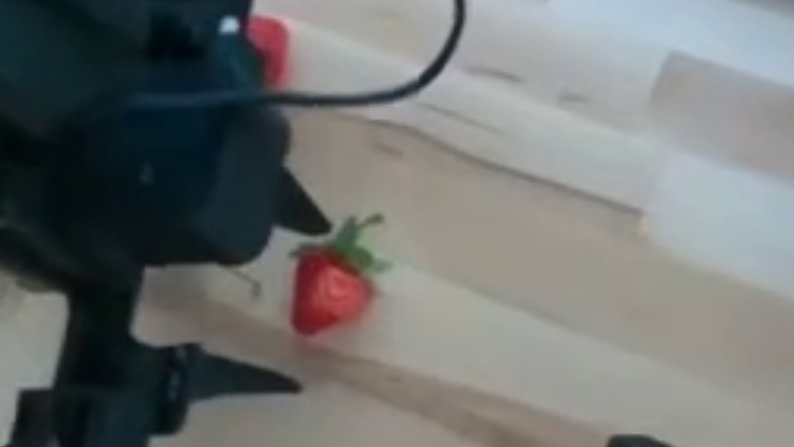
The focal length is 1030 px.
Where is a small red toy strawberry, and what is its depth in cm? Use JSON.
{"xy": [341, 265], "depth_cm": 39.6}
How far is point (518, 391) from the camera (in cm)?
39.6
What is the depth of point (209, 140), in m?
0.26
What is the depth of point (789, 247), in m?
0.40
